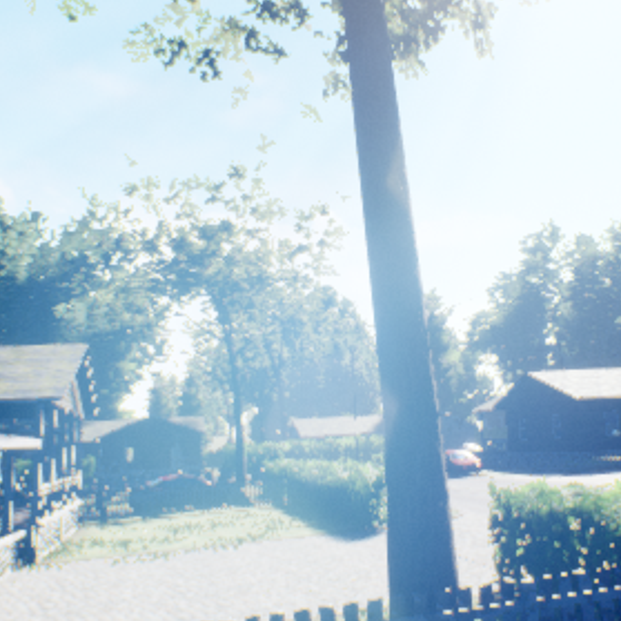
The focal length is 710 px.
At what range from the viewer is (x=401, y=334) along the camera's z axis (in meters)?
7.88

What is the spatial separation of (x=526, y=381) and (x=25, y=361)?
36710 mm

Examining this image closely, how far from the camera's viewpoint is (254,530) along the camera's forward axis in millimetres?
24843

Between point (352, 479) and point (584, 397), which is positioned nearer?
point (352, 479)

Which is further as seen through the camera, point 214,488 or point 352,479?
point 214,488

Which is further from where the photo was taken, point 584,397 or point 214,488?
point 584,397

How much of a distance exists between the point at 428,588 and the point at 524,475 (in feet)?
120

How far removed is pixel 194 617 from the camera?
1280 cm

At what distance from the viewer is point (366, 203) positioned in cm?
822

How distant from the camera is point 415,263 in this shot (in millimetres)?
8065

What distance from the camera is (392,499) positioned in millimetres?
7694

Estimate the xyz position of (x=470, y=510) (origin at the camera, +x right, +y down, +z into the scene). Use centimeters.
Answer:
(594, 723, 2560)

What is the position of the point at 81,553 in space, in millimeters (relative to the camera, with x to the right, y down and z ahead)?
(-6643, 7198, 22594)

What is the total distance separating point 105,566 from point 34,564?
2.20 m

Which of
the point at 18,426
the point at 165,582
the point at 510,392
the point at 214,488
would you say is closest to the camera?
the point at 165,582

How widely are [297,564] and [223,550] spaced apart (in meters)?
3.92

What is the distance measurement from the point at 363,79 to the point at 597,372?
4676 centimetres

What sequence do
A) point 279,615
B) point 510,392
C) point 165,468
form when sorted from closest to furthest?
1. point 279,615
2. point 510,392
3. point 165,468

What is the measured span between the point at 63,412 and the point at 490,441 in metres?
41.2

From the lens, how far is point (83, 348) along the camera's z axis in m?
26.3

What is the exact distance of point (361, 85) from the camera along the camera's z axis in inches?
328

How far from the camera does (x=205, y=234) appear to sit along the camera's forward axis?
48202 mm

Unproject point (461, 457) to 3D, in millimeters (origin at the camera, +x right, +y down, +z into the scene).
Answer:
(10328, 9735, 46976)
